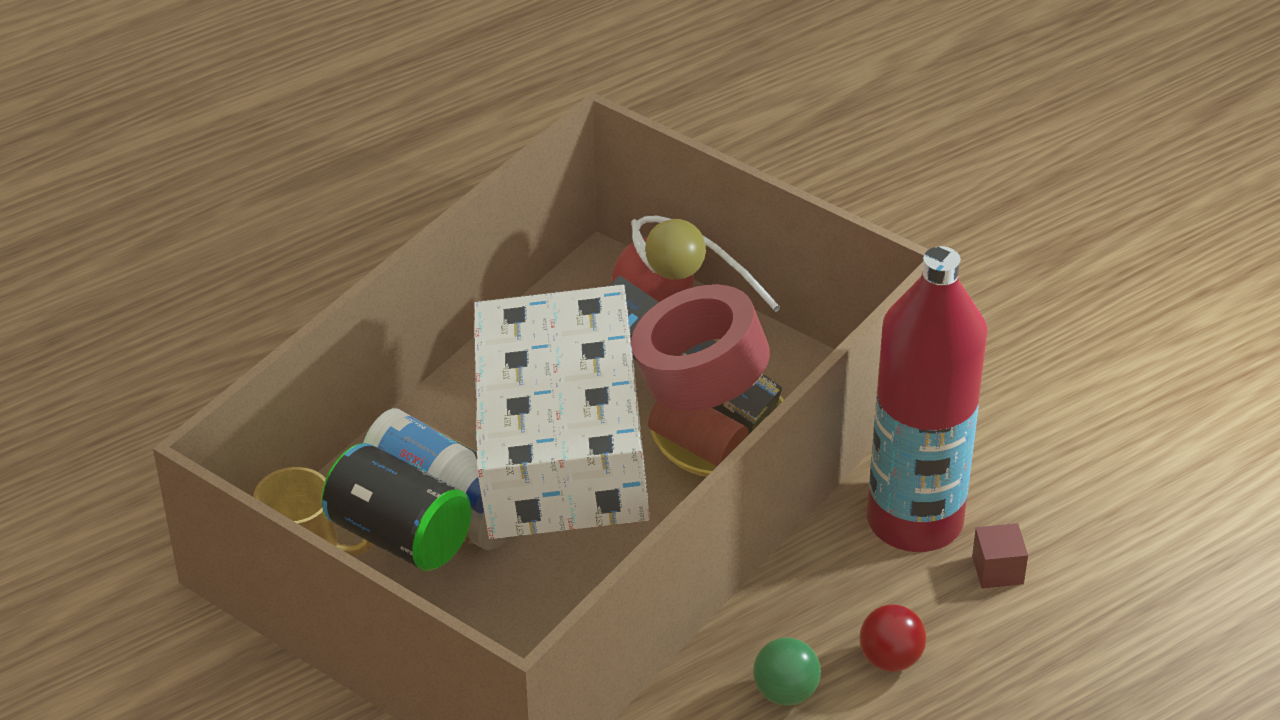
Of the spot at column 554, row 161 and the ball at column 786, row 671, the camera is farther from the spot at column 554, row 161.
Of the spot at column 533, row 254 and the spot at column 714, row 550, nearest the camera position is the spot at column 714, row 550.
The segment joining the cylinder at column 698, row 431 and the spot at column 554, row 161 has a length of thirty-three centimetres.
Measured from the camera, the cylinder at column 698, row 431 is two hundred thirty-one centimetres away.
